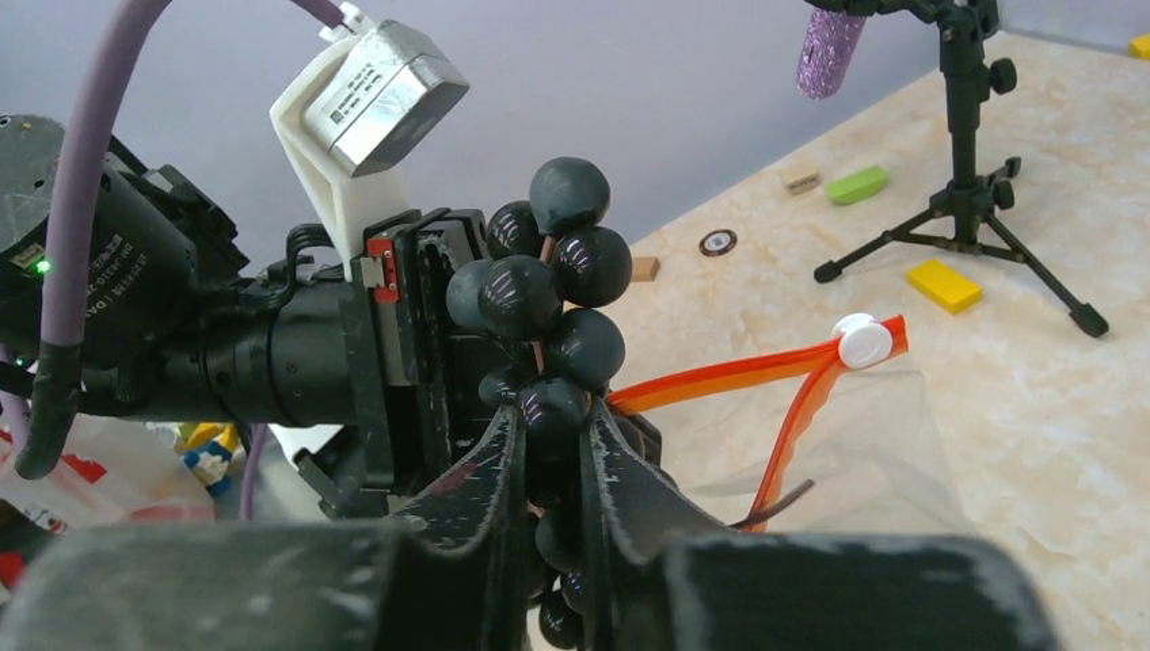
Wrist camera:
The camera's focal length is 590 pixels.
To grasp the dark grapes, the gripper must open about 1.9 cm.
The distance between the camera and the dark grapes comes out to 13.6 cm.
